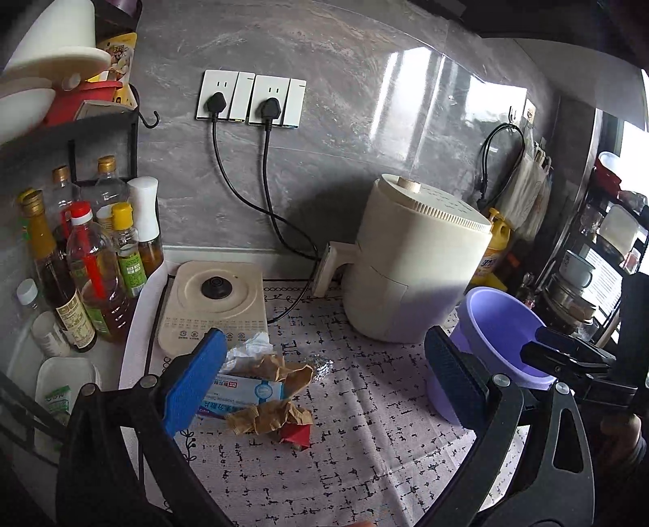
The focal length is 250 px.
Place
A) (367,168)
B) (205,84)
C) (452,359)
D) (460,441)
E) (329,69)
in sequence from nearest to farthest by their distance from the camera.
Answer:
(452,359) → (460,441) → (205,84) → (329,69) → (367,168)

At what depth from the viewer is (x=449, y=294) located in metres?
0.368

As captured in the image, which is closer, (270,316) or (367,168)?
(270,316)

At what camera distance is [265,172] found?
411mm

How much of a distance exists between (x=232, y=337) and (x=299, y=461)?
7.76 inches

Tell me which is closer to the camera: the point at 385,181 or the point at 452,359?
the point at 452,359

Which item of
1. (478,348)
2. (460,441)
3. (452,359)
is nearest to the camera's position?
(452,359)

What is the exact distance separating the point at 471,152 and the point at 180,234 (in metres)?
0.688

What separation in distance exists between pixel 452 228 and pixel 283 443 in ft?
1.159

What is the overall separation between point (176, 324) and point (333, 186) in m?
0.373

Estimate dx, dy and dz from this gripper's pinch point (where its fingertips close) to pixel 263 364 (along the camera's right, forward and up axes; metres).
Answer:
(-0.078, 0.171, -0.102)

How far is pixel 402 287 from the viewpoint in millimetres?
355

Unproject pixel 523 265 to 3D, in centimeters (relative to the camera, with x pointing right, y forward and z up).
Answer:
(67.1, 64.0, -1.9)

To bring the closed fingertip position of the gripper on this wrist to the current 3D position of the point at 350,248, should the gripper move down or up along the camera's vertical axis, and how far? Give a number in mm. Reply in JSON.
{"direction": "up", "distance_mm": 54}

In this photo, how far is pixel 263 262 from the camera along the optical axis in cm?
50.6

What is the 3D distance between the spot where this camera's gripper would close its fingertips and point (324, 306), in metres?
0.354

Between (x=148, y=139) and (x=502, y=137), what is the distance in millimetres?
825

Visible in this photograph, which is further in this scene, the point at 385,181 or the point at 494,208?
the point at 494,208

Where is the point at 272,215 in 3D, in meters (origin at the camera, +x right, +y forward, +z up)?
(-0.089, 0.428, 0.078)

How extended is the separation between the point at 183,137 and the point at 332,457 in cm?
52.7

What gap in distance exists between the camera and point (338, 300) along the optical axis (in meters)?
0.503

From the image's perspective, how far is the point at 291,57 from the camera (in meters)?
0.311

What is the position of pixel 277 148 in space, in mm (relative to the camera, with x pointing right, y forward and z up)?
(-81, 402, 195)

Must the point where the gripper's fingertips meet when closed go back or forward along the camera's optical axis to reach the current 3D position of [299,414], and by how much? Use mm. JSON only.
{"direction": "forward", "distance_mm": 96}

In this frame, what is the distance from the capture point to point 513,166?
1.751 ft

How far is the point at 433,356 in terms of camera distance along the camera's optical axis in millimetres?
101

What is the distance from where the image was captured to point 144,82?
0.253 meters
